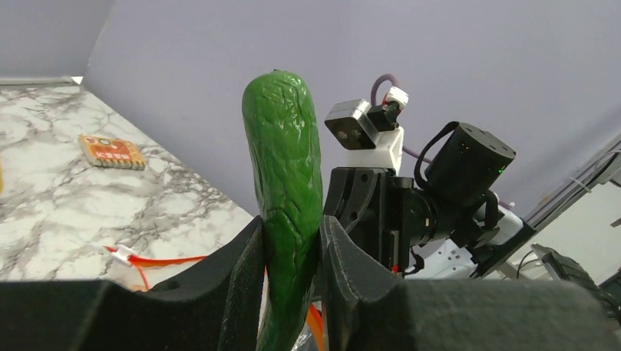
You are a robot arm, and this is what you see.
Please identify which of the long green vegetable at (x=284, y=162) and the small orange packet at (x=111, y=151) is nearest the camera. long green vegetable
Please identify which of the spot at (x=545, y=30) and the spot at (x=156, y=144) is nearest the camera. spot at (x=545, y=30)
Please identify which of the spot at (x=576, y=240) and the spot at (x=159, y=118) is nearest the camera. spot at (x=159, y=118)
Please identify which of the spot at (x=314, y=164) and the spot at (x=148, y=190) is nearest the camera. spot at (x=314, y=164)
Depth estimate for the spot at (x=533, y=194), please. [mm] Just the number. 731
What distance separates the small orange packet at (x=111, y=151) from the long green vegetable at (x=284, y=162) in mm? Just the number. 645
